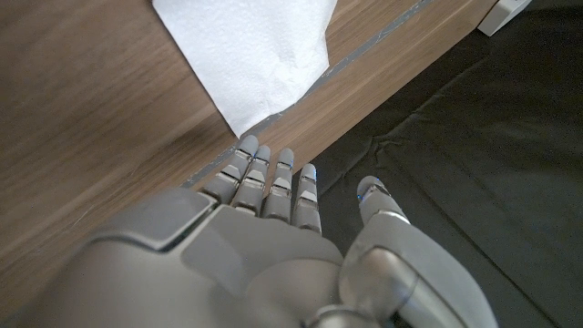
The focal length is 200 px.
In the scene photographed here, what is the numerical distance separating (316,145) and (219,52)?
1.069ft

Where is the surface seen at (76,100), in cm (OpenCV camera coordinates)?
(-13.4, -4.0, 12.4)

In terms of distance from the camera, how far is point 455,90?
53.8 centimetres

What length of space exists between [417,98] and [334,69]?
382mm

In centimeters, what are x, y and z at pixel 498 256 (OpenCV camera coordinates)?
(42.4, 16.4, 42.2)

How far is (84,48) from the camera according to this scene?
110 millimetres

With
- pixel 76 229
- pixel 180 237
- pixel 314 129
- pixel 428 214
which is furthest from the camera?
pixel 428 214

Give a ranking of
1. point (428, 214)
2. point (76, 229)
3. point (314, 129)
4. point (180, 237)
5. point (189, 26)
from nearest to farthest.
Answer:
point (180, 237), point (189, 26), point (76, 229), point (314, 129), point (428, 214)

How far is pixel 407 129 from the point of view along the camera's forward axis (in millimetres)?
518

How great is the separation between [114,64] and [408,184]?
526 millimetres

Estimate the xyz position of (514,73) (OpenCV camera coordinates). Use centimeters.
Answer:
(57.4, -23.7, 53.1)

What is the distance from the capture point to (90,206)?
18.7 centimetres

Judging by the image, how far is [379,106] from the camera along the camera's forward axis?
54.8 cm

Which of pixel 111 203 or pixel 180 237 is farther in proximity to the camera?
pixel 111 203

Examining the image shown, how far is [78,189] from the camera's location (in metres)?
0.167

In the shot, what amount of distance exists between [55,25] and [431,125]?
2.048ft

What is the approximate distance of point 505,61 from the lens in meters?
0.546

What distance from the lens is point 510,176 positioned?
17.95 inches

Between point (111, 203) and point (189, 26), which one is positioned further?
point (111, 203)

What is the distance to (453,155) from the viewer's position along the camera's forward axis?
48.5 centimetres

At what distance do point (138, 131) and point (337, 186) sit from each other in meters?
0.410

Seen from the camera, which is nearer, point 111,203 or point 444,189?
point 111,203

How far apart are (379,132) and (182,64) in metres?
0.481
